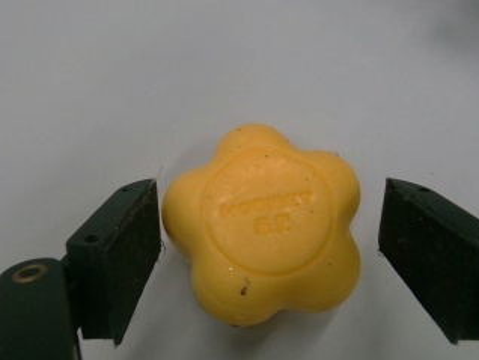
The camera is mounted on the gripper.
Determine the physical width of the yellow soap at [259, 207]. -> 5.9 cm
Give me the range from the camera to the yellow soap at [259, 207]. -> 9.7 cm
